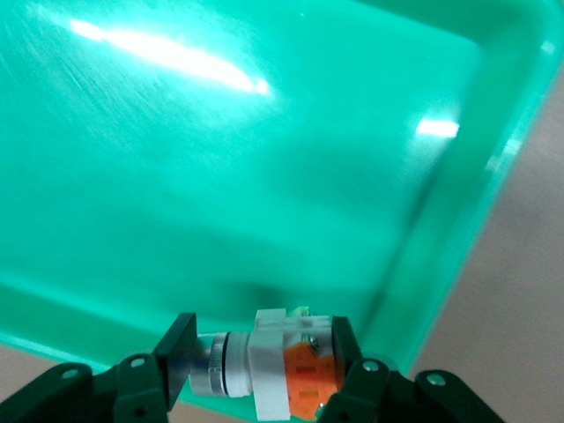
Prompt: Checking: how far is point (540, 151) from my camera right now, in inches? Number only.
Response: 6.8

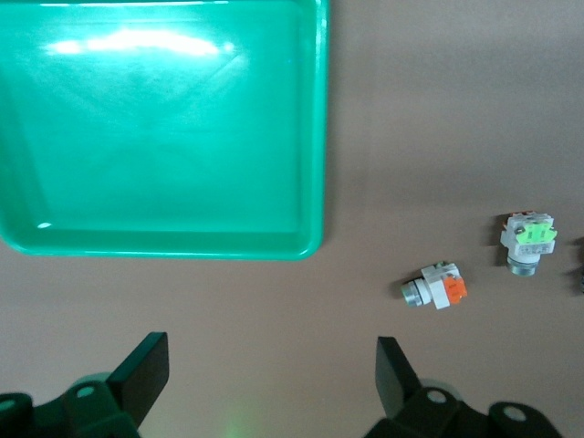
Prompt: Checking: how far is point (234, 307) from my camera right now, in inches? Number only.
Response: 16.7

